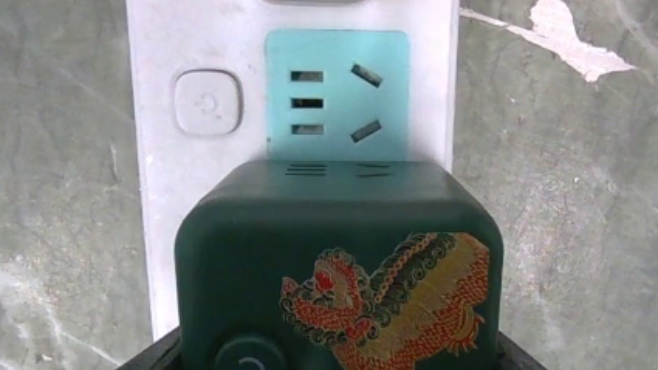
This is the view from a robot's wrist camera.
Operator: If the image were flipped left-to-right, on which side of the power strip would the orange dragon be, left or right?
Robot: left
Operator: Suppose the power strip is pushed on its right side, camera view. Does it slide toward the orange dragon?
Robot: no
